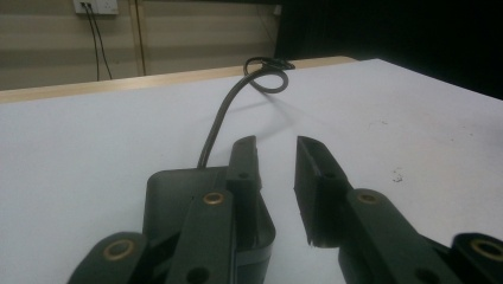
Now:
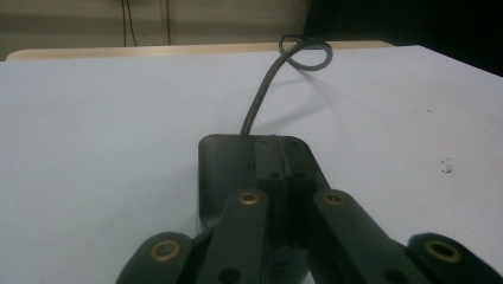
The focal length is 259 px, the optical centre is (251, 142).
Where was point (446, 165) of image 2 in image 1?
[397, 174]
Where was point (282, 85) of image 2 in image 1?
[246, 109]
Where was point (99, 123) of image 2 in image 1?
[61, 164]
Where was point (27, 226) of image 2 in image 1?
out of view
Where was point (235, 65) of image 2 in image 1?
[200, 93]
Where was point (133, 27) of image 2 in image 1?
[106, 56]
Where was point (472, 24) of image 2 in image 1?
[425, 35]
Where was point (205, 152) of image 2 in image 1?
[154, 188]
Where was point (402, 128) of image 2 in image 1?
[358, 142]
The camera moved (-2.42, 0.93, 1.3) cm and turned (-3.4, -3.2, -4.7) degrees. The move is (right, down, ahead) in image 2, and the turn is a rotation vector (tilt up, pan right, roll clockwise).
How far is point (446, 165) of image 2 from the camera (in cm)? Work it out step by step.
Same point in image 1: (397, 174)
Lens distortion: small
Without the rotation = (397, 174) rotated by (3.4, 3.2, 4.7) degrees = (413, 172)
Disparity in x = 413 − 446 = -33 px
Pixels from centre = 413 − 251 = 162 px
Depth = (focal length × move right − pixels from centre × move ahead) / disparity = (259 × (-2.42) − 162 × 1.3) / (-33) = (-626.78 − 210.6) / (-33) = -837.38 / (-33) = 25.4 cm
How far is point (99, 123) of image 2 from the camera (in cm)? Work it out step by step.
Same point in image 1: (61, 164)
Lens distortion: small
Without the rotation = (61, 164) rotated by (3.4, 3.2, 4.7) degrees = (82, 134)
Disparity in x = 82 − 99 = -17 px
Pixels from centre = 82 − 251 = -169 px
Depth = (focal length × move right − pixels from centre × move ahead) / disparity = (259 × (-2.42) − (-169) × 1.3) / (-17) = (-626.78 − (-219.7)) / (-17) = -407.08 / (-17) = 23.9 cm
